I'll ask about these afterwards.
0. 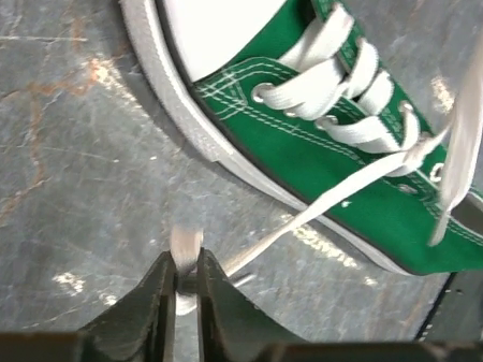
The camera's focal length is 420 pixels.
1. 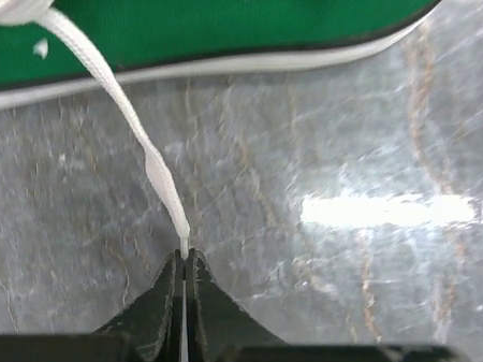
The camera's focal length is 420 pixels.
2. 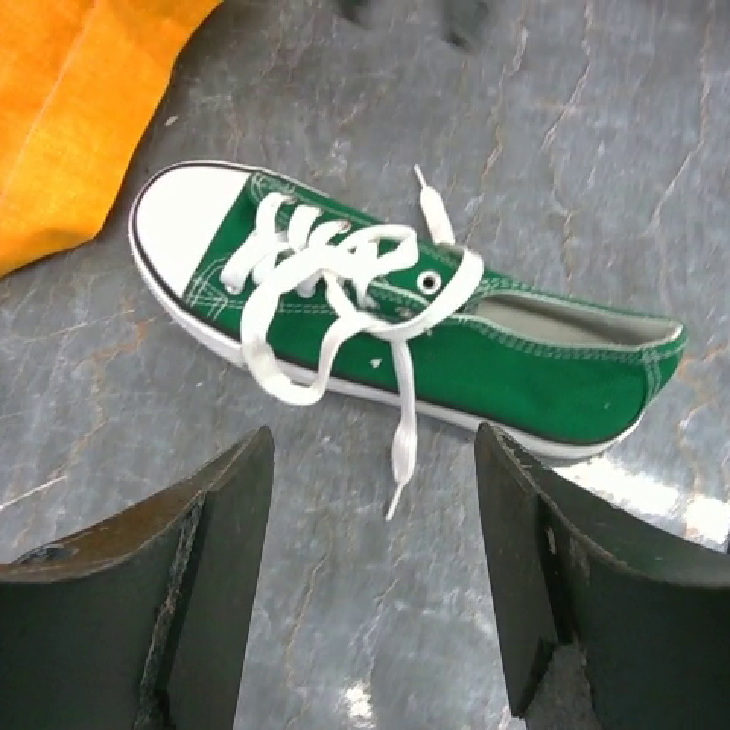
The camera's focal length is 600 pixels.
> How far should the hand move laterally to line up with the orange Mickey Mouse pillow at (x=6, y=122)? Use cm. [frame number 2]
17.8 to the left
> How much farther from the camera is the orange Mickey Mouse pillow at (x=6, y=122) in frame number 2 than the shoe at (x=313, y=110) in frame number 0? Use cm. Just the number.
11.5
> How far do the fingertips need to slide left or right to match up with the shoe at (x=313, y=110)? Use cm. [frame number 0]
5.1 to the right
